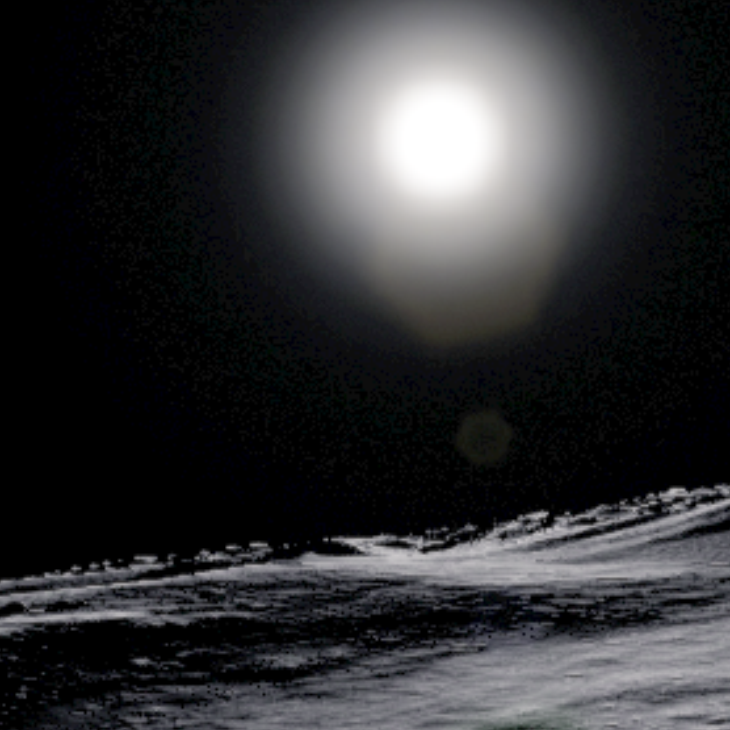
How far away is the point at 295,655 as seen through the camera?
1959 centimetres

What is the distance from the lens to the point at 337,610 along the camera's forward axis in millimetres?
24007

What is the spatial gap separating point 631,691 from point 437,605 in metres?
10.9

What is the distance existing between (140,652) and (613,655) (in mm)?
12455

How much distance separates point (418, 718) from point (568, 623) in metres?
7.07

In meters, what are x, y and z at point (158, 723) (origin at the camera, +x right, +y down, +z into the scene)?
(-3.93, 6.98, 15.84)

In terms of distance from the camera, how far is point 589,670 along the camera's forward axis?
14.2 metres

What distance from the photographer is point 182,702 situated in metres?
17.1

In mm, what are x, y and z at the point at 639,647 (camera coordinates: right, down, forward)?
(5436, 5680, 15438)

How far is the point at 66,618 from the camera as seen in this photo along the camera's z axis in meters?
26.0

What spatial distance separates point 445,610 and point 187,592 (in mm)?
11593

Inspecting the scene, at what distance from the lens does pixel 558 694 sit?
12940 millimetres

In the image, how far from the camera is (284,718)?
1463 cm

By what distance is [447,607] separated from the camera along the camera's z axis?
22286 millimetres

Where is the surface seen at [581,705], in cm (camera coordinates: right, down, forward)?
(335, 536, 1206)

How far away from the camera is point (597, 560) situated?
32021mm
